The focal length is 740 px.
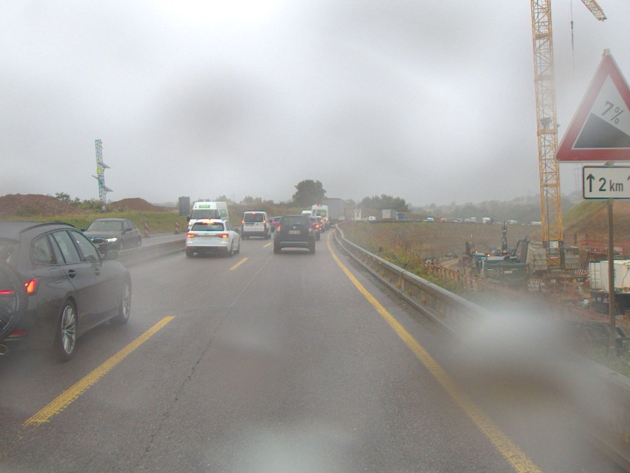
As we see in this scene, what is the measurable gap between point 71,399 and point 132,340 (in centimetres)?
306

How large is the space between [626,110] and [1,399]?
20.7 ft

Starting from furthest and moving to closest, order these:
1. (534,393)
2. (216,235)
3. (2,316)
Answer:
(216,235) → (534,393) → (2,316)

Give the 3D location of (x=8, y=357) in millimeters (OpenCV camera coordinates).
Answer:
(-2529, 954, 6106)

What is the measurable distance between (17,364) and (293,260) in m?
20.4

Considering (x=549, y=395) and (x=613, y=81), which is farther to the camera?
(x=613, y=81)

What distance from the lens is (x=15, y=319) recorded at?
6.25 metres

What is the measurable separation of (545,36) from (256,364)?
14.3ft

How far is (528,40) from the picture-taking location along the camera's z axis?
7.27m

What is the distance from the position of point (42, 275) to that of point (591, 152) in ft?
17.3

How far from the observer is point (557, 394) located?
7.17 metres

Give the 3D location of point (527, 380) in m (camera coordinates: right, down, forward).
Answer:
(2.08, 1.34, 7.27)

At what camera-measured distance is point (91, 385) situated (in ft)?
22.2

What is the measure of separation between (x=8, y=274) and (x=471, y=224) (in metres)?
4.39

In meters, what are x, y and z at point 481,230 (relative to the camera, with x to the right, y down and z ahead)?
(1.70, -0.06, 7.51)

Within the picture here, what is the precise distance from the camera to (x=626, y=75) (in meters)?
7.26

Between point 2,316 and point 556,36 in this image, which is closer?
point 2,316

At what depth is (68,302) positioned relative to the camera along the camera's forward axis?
259 inches

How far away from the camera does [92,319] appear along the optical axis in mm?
6651

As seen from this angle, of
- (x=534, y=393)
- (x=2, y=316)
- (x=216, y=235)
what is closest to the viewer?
(x=2, y=316)

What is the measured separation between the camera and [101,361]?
7.90 metres

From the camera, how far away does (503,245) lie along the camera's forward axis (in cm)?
755
